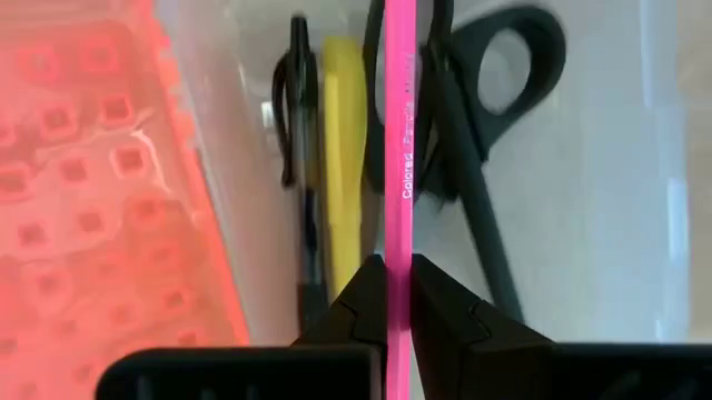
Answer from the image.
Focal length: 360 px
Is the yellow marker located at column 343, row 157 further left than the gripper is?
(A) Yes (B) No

A

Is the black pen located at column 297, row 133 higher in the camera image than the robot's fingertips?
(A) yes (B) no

A

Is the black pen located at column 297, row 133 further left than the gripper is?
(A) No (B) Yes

B

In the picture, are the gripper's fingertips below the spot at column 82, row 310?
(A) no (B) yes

A

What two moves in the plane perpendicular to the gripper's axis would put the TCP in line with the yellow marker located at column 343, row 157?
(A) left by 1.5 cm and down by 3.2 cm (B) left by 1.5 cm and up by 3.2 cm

B

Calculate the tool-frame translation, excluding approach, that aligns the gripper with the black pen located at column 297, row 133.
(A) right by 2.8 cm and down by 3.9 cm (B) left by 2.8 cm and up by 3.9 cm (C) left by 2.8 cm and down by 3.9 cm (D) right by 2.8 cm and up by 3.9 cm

B

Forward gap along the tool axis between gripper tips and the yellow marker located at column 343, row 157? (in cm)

0.7 cm

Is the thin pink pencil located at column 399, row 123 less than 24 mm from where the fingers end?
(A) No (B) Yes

A

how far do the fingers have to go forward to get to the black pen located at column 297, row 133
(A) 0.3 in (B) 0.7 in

A

